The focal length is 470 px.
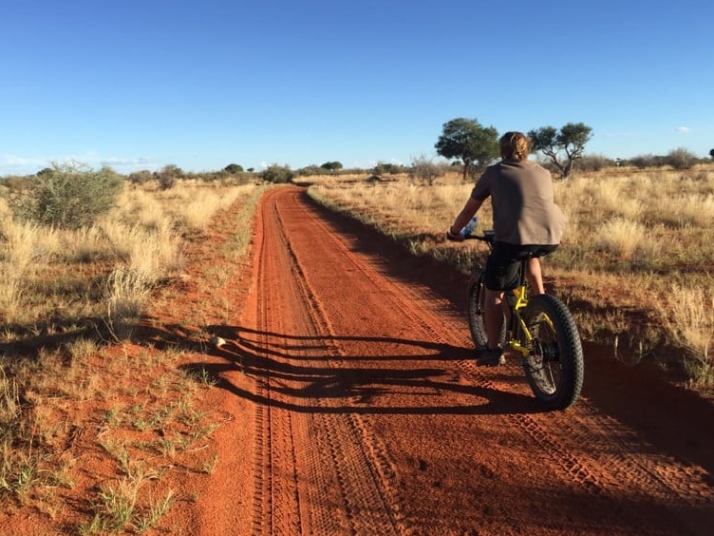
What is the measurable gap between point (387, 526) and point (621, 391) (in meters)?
2.54

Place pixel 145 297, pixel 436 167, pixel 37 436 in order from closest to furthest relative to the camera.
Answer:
pixel 37 436 < pixel 145 297 < pixel 436 167

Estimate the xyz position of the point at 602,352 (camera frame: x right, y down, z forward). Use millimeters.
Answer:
(2453, 840, 4723)

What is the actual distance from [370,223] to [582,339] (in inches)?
412

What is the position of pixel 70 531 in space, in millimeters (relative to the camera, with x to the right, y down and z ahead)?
(-1564, 1439, 2556)

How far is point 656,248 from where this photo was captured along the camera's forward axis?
8.33 m

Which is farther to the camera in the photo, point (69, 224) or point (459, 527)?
point (69, 224)

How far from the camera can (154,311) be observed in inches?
244

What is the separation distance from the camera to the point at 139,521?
264 centimetres

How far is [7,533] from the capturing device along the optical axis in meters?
2.51

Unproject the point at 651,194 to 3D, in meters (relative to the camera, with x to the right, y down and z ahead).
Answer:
(11.23, -2.80, 18.07)

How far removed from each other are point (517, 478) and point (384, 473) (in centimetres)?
85

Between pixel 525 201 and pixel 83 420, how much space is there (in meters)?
3.79

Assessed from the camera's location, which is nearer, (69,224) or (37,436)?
(37,436)

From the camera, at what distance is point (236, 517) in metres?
2.77

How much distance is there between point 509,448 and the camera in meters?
3.31

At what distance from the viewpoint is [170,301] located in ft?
22.0

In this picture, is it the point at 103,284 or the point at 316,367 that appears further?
the point at 103,284

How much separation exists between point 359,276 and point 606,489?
20.5 ft

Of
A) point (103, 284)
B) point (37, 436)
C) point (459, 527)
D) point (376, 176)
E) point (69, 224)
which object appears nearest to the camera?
point (459, 527)

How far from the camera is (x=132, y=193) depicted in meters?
28.6

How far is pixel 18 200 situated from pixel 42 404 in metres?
12.4

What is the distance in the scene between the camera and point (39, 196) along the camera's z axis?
13.3 meters
